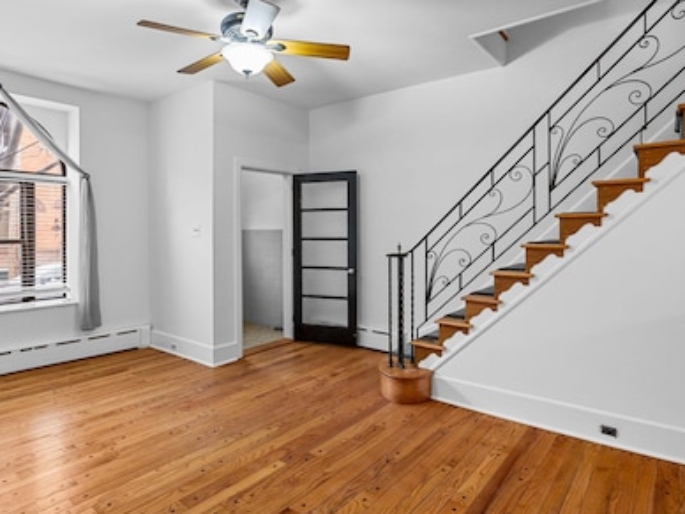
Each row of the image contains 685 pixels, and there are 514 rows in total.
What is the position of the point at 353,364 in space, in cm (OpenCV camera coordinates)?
(10, 111, 468)

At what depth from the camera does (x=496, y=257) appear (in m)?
4.40

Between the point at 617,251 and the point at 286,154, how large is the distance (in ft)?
12.1

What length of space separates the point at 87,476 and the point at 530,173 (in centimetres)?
424

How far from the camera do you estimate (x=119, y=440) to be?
297 cm

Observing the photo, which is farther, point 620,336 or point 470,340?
point 470,340

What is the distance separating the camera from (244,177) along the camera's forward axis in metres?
6.79

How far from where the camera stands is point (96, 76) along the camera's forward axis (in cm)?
423

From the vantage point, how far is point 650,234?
288 centimetres

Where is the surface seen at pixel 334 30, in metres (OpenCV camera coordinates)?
(-0.08, -1.80, 3.39)

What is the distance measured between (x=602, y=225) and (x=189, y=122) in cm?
402

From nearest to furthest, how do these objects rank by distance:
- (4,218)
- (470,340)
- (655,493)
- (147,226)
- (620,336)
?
(655,493)
(620,336)
(470,340)
(4,218)
(147,226)

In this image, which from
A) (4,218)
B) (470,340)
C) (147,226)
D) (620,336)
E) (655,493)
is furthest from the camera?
(147,226)

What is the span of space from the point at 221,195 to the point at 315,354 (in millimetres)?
2069

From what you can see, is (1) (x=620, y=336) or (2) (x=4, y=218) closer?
(1) (x=620, y=336)

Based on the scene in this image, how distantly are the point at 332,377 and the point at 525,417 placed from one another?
1709 millimetres

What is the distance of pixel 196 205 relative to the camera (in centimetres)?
468

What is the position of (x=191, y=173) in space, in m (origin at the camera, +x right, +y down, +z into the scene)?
(-1.68, -0.93, 4.72)

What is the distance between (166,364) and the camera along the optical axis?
4.63 m

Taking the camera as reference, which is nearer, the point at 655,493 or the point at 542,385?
the point at 655,493

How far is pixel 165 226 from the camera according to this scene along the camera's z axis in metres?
5.08

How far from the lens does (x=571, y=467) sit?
2758 millimetres

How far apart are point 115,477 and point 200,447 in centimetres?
52
